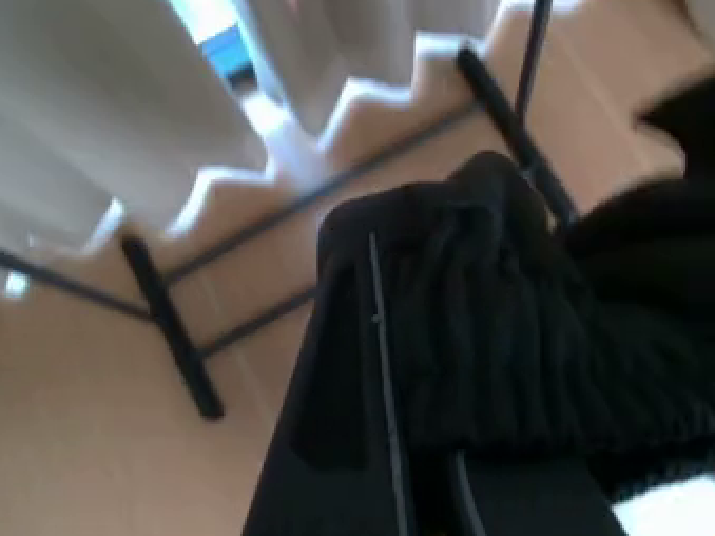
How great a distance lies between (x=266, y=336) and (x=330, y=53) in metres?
0.519

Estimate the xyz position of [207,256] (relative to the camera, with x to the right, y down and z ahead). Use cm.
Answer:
(-29.2, -2.2, 133.9)

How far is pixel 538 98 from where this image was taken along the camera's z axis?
133.0 cm

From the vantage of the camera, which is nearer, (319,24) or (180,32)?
(180,32)

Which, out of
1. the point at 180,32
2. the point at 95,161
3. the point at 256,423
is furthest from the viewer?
the point at 256,423

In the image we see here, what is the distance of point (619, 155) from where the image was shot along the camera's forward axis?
1.286 meters

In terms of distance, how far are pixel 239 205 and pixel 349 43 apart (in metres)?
0.379

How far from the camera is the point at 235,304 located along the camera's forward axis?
4.311ft

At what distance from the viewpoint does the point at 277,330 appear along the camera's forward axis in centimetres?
129.6

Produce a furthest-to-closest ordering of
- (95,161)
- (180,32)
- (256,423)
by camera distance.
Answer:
(256,423) > (95,161) > (180,32)

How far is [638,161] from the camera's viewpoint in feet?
4.196

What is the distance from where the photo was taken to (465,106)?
1339 mm

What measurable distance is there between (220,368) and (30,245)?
0.435 m

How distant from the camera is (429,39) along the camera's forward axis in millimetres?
1356

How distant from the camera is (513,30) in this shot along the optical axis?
1362 millimetres

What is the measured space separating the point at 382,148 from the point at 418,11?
10.05 inches

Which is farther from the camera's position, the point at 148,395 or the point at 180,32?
the point at 148,395

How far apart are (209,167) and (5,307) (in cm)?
50.9

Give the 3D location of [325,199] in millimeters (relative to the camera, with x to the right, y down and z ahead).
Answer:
(-62, -131, 1330)

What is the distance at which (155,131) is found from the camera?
45.10 inches

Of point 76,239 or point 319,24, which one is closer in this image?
point 319,24

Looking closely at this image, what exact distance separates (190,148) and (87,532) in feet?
2.407

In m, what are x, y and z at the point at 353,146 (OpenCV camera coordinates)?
(-0.010, -0.235, 1.353)
